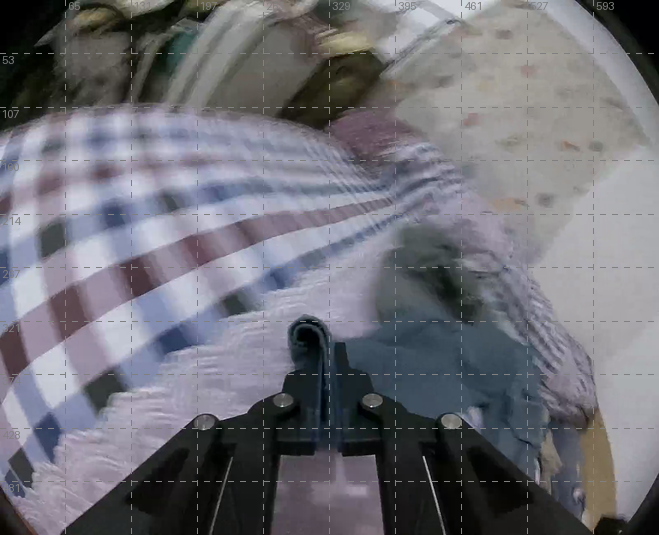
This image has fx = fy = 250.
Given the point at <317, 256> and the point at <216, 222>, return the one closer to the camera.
The point at <216, 222>
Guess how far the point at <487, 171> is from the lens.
97.5 cm
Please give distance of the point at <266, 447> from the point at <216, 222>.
17.1 cm
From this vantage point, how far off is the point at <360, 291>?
27.0 cm
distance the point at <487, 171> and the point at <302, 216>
118.5 cm
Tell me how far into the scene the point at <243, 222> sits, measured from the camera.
20.3 cm
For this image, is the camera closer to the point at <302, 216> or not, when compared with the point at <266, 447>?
No
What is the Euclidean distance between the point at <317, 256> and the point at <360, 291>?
6.0 cm
